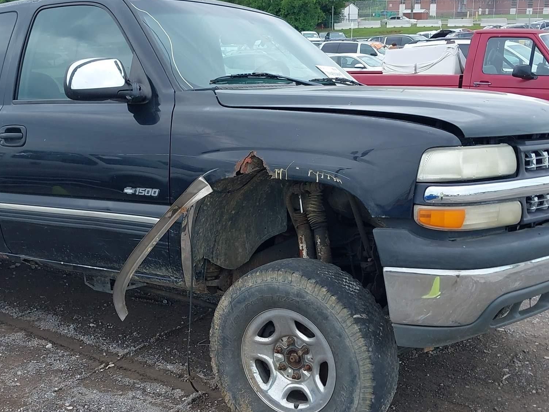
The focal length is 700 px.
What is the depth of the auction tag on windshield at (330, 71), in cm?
422.3
